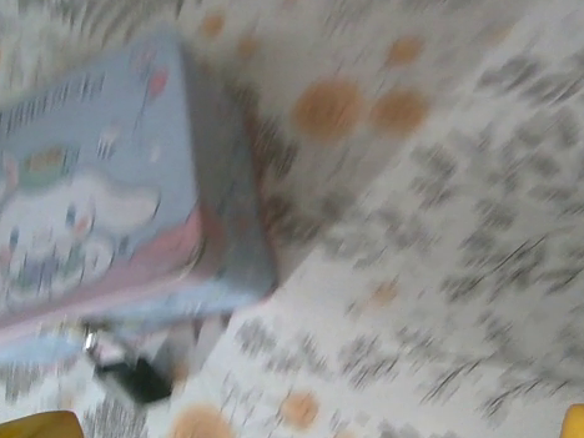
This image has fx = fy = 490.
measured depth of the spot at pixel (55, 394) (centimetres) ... 29.3
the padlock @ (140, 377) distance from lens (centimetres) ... 25.0
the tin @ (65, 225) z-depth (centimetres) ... 22.6
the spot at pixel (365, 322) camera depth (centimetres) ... 23.3
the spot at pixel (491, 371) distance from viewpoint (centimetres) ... 20.3
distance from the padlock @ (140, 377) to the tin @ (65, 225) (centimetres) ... 8.6
